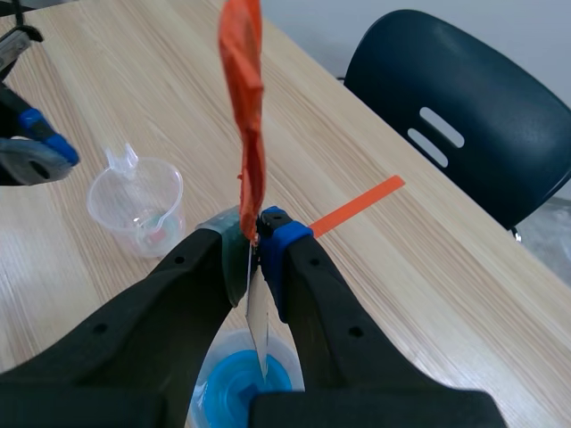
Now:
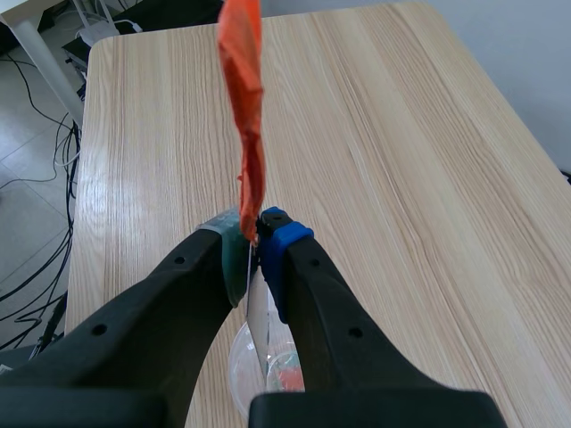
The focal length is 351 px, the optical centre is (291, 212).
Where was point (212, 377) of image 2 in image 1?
[98, 251]
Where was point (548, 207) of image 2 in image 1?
[318, 86]
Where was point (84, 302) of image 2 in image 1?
out of view
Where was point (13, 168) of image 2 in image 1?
out of view
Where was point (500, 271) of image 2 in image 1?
[293, 129]
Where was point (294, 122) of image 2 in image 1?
[119, 73]
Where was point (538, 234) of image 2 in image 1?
[314, 102]
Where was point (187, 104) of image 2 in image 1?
[16, 79]
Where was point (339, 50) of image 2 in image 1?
[145, 16]
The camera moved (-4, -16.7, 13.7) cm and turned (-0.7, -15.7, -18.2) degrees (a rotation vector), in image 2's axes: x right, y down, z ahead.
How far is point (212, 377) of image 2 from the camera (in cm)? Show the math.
Match in image 1: (98, 251)
Lens distortion: small
With the camera's turn undone = (98, 251) rotated by (0.7, 15.7, 18.2) degrees = (206, 201)
Shift in y = 201 - 377 = -176 px
Pixels from centre = 201 - 212 = -11 px
Depth = (focal length * move down - pixels from centre * move ahead) / shift = (351 * (-16.7) - (-11) * 13.7) / (-176) = (-5861.7 - (-150.7)) / (-176) = -5711 / (-176) = 32.4 cm
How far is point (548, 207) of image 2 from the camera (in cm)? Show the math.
Match in image 1: (318, 86)
Lens distortion: small
With the camera's turn undone = (318, 86) rotated by (0.7, 15.7, 18.2) degrees = (461, 103)
Shift in y = 103 - 207 = -104 px
Pixels from centre = 103 - 212 = -109 px
Depth = (focal length * move down - pixels from centre * move ahead) / shift = (351 * (-16.7) - (-109) * 13.7) / (-104) = (-5861.7 - (-1493.3)) / (-104) = -4368.4 / (-104) = 42.0 cm
